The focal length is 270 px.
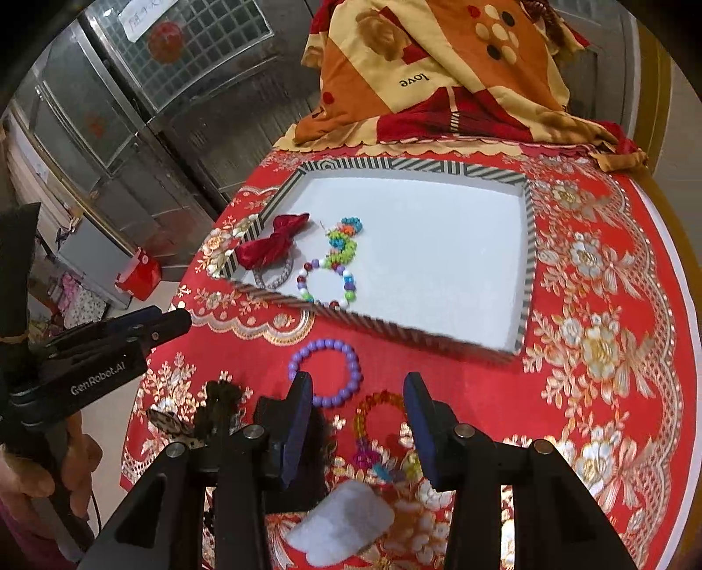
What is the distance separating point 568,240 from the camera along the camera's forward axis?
0.751 feet

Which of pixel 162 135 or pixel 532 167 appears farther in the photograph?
pixel 162 135

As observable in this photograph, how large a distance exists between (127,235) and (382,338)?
255.9 centimetres

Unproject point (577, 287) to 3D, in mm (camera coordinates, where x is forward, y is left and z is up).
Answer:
(203, -226, 23)

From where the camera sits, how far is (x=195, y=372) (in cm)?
29.3

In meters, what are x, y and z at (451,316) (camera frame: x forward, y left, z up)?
(0.232, -0.088, -0.005)

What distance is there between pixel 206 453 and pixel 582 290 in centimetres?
31.3

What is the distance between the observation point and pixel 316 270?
30.2cm

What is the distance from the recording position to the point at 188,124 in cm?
71.3

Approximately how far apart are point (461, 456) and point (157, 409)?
38.5 cm

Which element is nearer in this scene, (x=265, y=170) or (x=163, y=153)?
(x=265, y=170)

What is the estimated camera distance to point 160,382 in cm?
30.5

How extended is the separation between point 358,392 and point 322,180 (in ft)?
1.075

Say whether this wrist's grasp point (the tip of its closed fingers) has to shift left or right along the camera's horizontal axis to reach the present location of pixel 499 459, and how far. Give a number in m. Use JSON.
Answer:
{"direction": "right", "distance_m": 0.045}

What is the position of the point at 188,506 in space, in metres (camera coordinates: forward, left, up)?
(0.048, 0.045, -0.053)

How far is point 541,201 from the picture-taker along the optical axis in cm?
26.3

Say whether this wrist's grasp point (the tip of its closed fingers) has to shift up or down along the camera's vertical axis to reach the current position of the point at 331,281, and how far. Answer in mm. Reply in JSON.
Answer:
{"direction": "up", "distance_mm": 68}

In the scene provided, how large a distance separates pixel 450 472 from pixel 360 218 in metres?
0.308

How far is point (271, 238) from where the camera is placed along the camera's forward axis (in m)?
0.316

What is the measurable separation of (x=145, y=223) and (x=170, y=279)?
62.9 centimetres

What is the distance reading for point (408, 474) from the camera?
182 mm

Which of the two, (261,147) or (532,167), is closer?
(532,167)

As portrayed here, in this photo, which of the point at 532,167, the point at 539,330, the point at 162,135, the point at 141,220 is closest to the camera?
the point at 539,330

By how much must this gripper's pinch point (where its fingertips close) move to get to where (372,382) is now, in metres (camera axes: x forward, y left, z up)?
(0.098, -0.015, -0.025)

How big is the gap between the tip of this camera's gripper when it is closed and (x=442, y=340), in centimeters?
9.7

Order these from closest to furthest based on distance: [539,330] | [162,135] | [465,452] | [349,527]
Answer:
[465,452]
[349,527]
[539,330]
[162,135]

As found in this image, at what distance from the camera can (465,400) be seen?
196mm
